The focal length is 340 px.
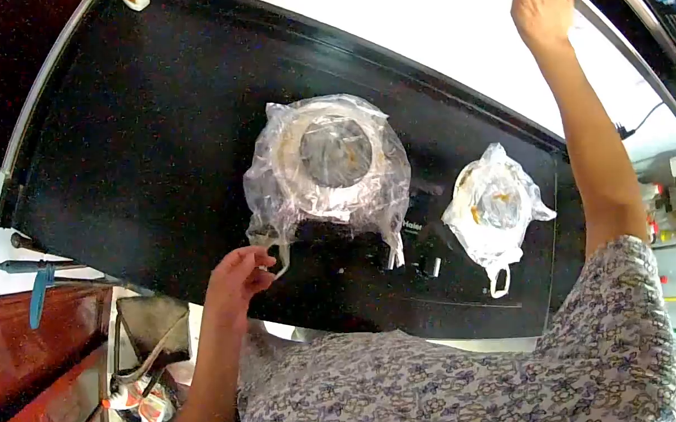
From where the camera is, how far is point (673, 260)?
734mm

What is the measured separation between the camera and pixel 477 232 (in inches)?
27.73

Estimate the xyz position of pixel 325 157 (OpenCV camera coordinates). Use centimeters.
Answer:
(-2.3, -9.4, 59.6)

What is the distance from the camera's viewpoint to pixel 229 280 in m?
0.412

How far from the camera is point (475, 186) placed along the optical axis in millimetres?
702

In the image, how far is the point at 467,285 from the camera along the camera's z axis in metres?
0.730

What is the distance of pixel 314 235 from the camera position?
0.646m

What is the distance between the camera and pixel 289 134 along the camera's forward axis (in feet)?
1.967

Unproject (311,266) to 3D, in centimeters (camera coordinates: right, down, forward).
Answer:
(-5.5, 11.4, 69.6)

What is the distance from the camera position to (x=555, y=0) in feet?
0.895

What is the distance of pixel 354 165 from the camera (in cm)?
62.2
